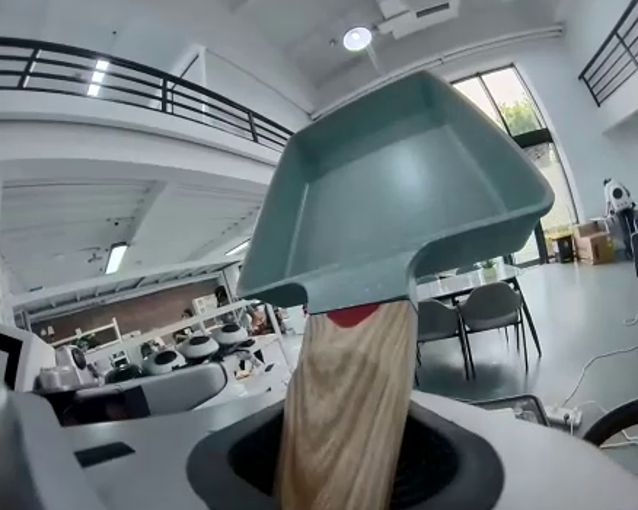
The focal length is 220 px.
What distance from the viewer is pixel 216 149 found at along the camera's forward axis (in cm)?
209.5

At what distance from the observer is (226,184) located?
7.638 ft

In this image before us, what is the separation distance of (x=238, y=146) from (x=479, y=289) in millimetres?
2579

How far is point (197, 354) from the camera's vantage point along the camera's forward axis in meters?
1.551

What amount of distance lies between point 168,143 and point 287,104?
3638 millimetres

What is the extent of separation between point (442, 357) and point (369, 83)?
17.335 ft

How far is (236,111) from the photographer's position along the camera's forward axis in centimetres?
294.0

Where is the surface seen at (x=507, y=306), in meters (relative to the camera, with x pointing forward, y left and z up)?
(1.204, -1.325, -0.339)

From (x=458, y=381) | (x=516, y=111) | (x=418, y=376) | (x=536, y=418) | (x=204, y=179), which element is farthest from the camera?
(x=516, y=111)

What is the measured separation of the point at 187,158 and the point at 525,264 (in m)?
5.649

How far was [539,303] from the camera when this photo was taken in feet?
6.445

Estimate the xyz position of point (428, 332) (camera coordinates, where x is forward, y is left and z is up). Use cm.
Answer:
(153.5, -86.1, -60.7)

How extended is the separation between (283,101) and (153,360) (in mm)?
4992

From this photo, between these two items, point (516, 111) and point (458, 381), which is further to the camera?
point (516, 111)

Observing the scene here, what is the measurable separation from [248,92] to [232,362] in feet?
13.697

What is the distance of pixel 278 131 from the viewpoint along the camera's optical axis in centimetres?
368.3

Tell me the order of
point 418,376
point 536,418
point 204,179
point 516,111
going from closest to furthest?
point 536,418
point 418,376
point 204,179
point 516,111

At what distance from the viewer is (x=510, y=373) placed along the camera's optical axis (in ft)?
3.922

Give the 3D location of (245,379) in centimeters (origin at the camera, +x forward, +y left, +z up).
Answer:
(206.2, 79.8, -127.1)

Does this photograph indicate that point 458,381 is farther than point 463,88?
No

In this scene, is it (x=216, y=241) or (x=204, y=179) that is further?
(x=216, y=241)

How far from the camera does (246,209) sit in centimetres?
386.9

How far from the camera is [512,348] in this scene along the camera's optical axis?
1.476 m
